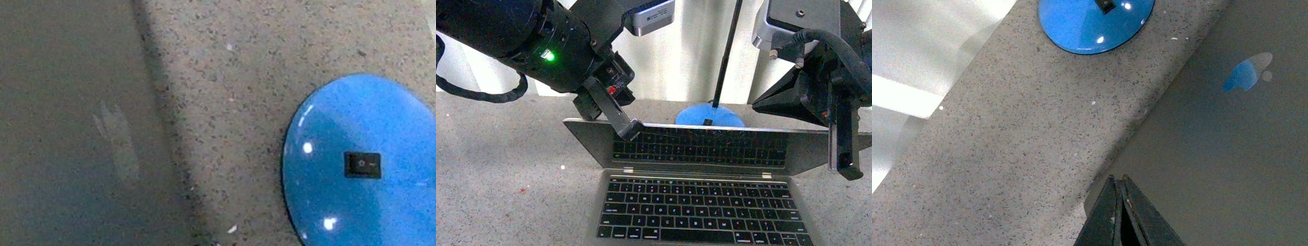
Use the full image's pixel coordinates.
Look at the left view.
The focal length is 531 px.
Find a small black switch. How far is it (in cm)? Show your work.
Pixel: (363, 164)
Edges: (344, 165), (380, 165)
Apparent span = 380 − 344 = 36 px
True span ≈ 2.1 cm
Depth = focal length × true span / apparent span = 531 × 2.1 / 36 = 31.0 cm
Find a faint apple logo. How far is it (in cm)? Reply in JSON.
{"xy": [117, 138], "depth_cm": 20.3}
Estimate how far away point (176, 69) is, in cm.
30.1
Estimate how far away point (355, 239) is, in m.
0.31
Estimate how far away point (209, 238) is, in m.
0.29
